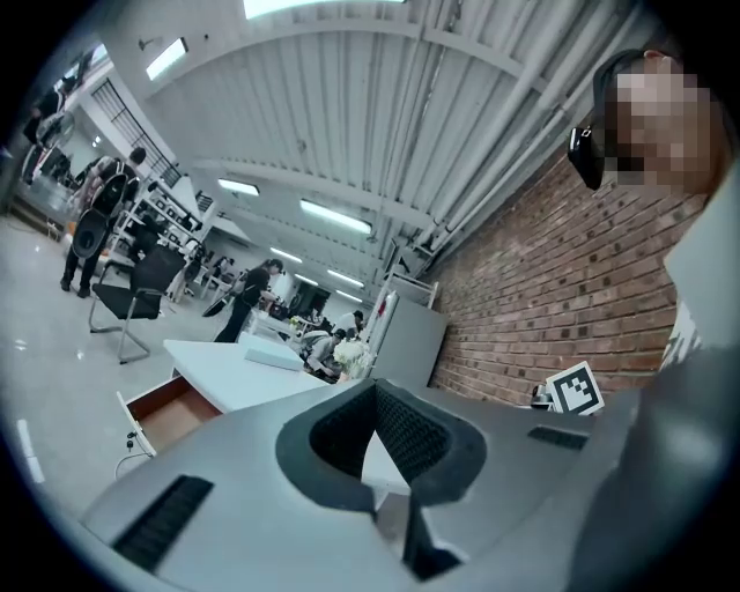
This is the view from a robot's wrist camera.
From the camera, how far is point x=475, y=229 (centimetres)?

About 173.4 cm.

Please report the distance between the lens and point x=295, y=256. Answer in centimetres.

About 477.8 cm.

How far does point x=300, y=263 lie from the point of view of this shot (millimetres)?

About 4891 mm.

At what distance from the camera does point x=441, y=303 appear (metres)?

About 1.971 m.

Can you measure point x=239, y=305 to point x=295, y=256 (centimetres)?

About 314.1 cm.

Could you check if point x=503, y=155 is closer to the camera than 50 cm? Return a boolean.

False

